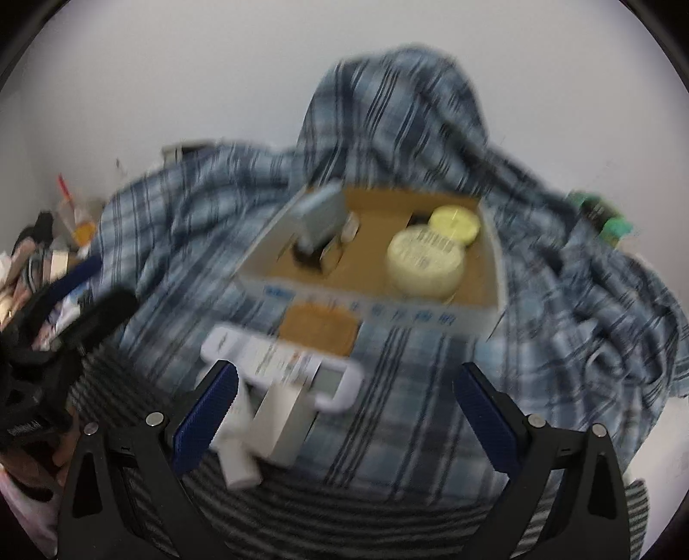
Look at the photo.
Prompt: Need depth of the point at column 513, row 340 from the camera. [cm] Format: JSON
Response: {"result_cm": 19.6}

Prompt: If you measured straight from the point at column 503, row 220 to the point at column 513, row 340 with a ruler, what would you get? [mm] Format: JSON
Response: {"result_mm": 161}

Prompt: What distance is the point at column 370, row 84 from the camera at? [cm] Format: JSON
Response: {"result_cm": 24.4}

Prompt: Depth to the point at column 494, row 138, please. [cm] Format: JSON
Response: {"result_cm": 34.8}

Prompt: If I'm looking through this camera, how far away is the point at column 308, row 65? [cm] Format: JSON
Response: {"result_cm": 34.4}

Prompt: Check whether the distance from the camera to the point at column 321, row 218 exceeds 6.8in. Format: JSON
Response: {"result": true}

